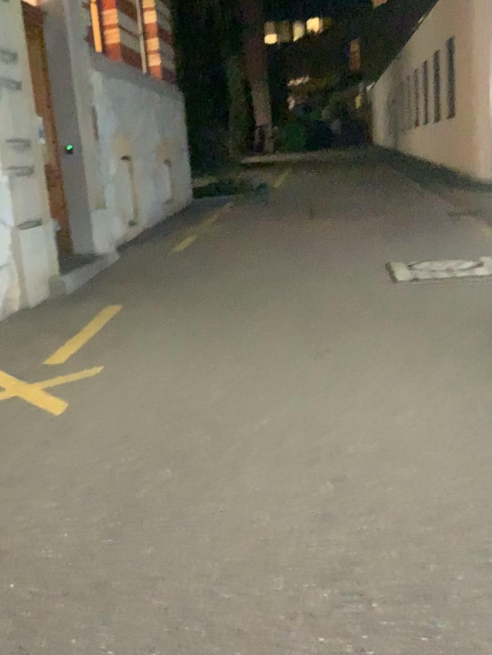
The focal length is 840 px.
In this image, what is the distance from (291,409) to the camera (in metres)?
4.48

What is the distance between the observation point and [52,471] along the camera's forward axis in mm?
3812

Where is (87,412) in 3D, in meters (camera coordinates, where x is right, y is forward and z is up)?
(-0.87, 4.55, -0.47)

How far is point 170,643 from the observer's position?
247 cm

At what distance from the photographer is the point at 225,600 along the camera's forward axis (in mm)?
2695

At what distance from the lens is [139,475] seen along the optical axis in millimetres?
3741

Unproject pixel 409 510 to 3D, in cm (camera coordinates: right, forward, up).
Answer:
(64, 328, -72)

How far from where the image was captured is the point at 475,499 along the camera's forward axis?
334 centimetres

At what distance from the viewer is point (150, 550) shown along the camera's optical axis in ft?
10.0

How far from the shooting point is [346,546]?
9.91 ft

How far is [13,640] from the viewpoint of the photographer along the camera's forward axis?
253 cm

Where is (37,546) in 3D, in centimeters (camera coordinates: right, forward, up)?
(-80, 313, -84)
